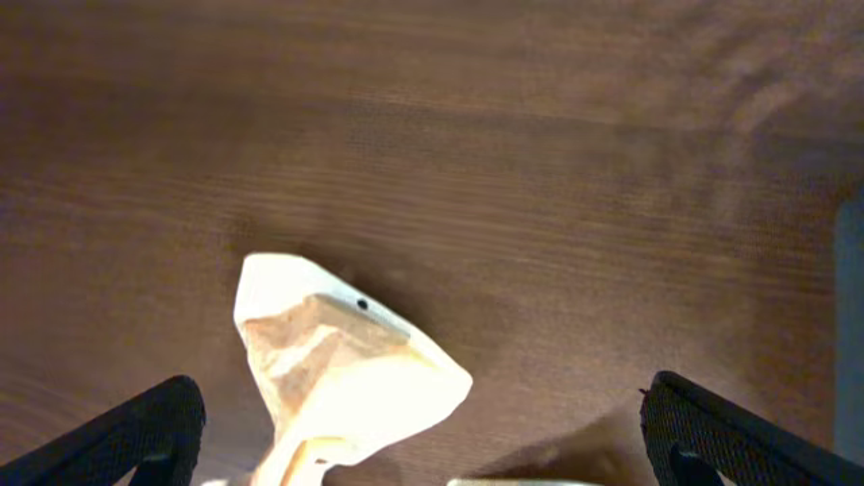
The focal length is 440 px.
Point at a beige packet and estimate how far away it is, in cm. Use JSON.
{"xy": [361, 384], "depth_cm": 23.5}
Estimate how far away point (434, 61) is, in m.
0.316
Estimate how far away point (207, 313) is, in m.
0.301
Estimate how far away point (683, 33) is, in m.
0.299
